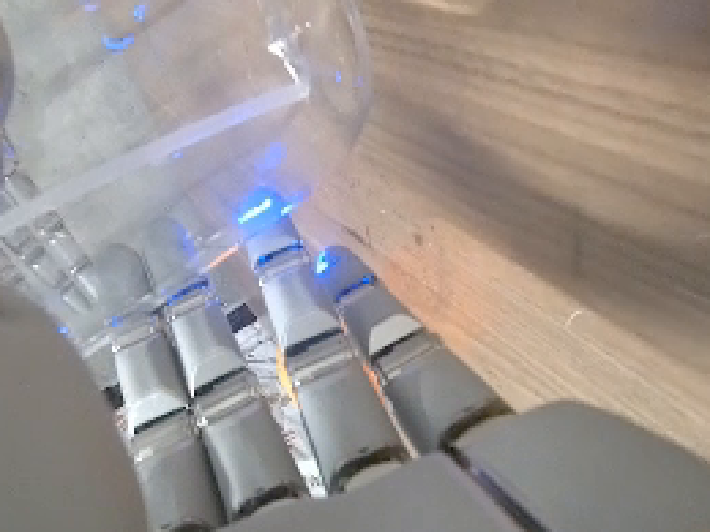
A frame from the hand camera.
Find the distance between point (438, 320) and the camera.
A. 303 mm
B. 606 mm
A
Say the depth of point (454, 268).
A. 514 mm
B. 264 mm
B
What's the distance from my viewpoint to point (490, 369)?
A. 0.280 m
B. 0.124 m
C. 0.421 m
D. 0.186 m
A
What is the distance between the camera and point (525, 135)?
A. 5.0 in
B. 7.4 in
B
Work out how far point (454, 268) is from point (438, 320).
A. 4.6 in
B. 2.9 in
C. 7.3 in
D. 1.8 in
D
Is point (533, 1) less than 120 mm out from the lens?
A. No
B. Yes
A
